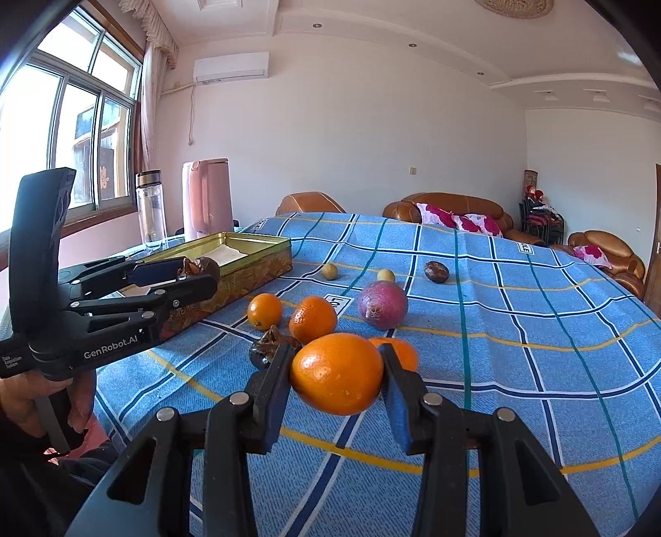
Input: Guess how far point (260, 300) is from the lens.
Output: Seen from the camera, point (260, 300) lies at a depth of 252 mm.
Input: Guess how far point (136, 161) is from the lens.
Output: Seen from the camera, point (136, 161) lies at a depth of 1582 mm.
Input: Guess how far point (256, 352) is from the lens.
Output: Seen from the camera, point (256, 352) lies at a depth of 189 mm.
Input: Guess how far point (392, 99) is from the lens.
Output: Seen from the camera, point (392, 99) lies at a depth of 2358 mm.
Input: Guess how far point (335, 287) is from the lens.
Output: Seen from the camera, point (335, 287) lies at a depth of 360 mm.
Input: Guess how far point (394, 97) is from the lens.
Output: Seen from the camera, point (394, 97) lies at a depth of 2352 mm.
